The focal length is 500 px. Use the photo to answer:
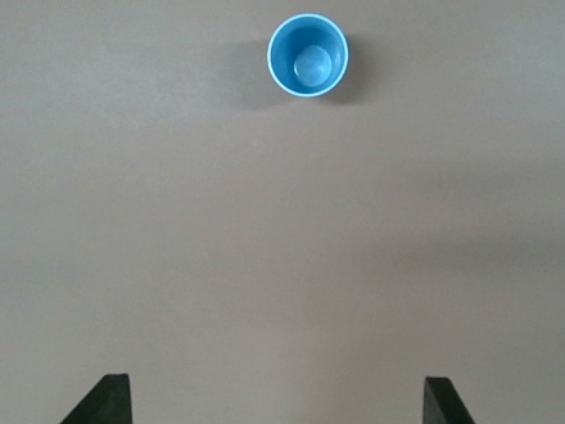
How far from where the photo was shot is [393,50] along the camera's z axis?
22.55 inches

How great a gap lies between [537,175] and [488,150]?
2.66 inches

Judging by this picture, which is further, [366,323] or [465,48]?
[366,323]

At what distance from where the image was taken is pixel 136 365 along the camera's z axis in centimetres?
67.6

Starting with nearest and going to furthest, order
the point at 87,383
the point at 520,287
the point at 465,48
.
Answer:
the point at 465,48 → the point at 520,287 → the point at 87,383

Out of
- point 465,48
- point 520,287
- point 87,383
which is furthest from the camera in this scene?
point 87,383

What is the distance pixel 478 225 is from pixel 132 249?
1.429ft

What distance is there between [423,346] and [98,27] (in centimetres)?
56.1

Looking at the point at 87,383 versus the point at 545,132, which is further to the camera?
the point at 87,383

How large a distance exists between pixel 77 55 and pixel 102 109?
6.8 cm

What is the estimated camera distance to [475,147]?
1.919ft

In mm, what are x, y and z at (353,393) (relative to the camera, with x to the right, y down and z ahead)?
(96, 244, 659)

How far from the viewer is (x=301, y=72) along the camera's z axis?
580mm

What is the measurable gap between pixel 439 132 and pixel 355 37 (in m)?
0.15

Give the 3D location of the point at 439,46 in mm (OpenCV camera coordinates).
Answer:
(182, -191, 567)

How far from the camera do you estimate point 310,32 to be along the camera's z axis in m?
0.53

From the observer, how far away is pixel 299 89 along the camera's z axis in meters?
0.54

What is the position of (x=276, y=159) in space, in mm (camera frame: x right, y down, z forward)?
(-6, -63, 608)

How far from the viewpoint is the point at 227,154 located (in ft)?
2.01

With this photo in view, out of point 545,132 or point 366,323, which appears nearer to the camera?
point 545,132

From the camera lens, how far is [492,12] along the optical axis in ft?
1.82

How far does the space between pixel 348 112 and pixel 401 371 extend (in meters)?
0.34

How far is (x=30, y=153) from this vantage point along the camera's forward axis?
2.072 ft
